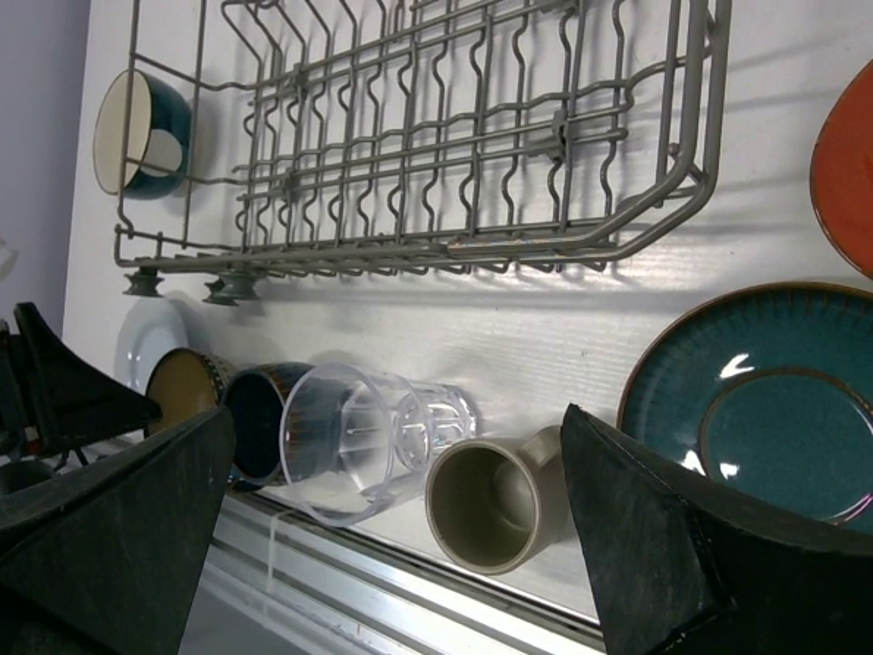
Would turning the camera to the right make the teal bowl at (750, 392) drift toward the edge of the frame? no
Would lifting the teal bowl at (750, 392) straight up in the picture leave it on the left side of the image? no
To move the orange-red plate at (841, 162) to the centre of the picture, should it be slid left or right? left
